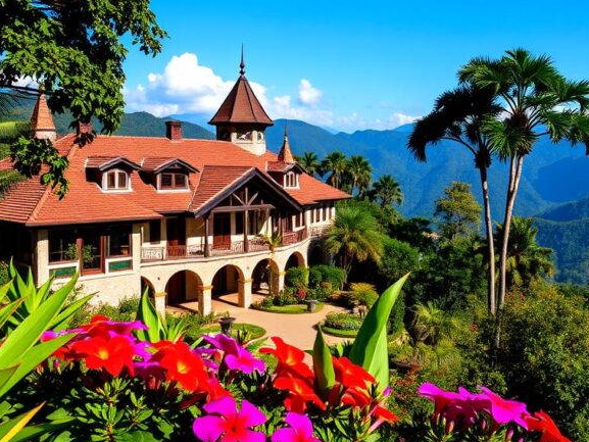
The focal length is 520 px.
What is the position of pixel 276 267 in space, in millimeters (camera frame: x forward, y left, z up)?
(28268, 954, -2509)

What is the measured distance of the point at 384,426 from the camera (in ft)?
8.82

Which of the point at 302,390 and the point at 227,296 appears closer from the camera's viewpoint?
the point at 302,390

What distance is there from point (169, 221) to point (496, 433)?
77.4ft

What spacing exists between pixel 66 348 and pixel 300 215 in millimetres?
29753

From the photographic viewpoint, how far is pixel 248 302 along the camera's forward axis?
26.9 metres

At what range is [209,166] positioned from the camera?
27520 millimetres

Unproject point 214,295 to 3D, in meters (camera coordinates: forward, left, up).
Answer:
(29.19, 4.35, -4.09)

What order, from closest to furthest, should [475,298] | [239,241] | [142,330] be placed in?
[142,330]
[475,298]
[239,241]

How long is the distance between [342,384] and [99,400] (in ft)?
3.16

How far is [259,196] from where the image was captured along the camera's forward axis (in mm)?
27645

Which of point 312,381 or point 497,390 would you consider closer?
point 312,381

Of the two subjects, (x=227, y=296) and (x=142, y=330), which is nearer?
(x=142, y=330)

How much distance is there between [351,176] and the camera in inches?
2090

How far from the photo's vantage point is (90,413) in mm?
2093

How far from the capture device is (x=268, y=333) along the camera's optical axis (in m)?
22.9

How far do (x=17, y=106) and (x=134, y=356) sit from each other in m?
17.9

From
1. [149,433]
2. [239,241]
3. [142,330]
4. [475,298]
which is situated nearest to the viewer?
[149,433]

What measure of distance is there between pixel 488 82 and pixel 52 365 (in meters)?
15.7

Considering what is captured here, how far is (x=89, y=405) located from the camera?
2034 millimetres

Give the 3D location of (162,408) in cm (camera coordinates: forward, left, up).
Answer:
(213, 52, -74)

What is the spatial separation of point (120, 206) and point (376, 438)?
20.8m

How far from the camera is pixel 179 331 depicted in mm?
3079
